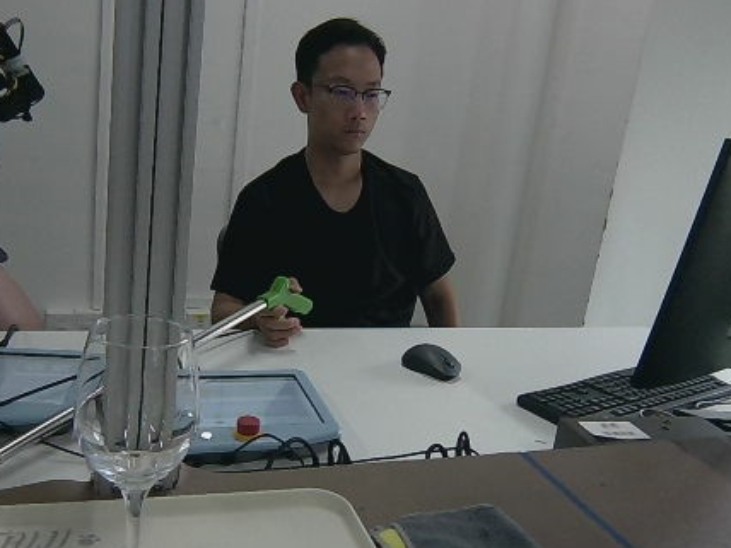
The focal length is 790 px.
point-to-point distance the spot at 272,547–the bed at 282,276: not in the image
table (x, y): 562,357
